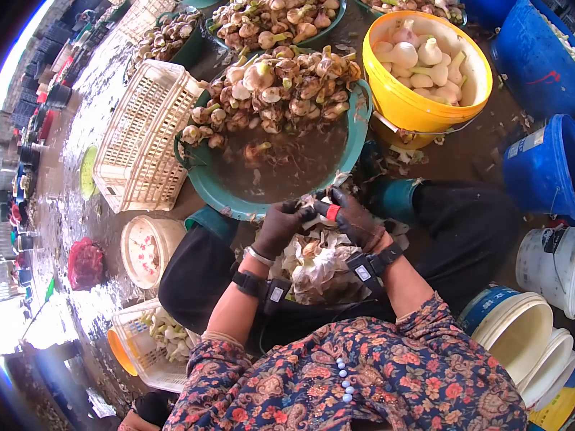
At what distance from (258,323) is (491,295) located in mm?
600

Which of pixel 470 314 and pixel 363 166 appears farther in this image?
pixel 363 166

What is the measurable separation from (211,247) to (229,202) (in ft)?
0.550

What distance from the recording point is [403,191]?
439 millimetres

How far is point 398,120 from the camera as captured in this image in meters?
0.463

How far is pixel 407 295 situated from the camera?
0.997ft

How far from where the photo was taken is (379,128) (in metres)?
0.644

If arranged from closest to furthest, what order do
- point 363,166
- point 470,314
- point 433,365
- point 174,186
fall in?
point 433,365
point 470,314
point 363,166
point 174,186

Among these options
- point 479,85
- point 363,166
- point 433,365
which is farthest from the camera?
point 363,166

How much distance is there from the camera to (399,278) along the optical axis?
31.6cm

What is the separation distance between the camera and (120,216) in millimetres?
1030

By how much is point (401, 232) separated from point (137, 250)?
97.0cm

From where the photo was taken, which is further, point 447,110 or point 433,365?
point 447,110

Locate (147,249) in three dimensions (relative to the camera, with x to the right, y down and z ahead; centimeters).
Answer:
(-59.6, 13.9, 80.0)

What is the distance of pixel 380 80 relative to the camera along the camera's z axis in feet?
1.163

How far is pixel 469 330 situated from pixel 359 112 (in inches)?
25.51

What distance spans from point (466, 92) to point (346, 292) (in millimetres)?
645

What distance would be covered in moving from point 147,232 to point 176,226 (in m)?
0.192

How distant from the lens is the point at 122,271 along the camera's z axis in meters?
1.022

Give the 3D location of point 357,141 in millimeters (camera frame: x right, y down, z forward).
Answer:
(174, -188, 521)

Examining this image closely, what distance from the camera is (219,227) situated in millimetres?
569

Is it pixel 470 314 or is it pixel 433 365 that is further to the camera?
pixel 470 314

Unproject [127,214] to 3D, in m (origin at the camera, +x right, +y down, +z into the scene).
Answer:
(-0.919, -0.009, 1.024)
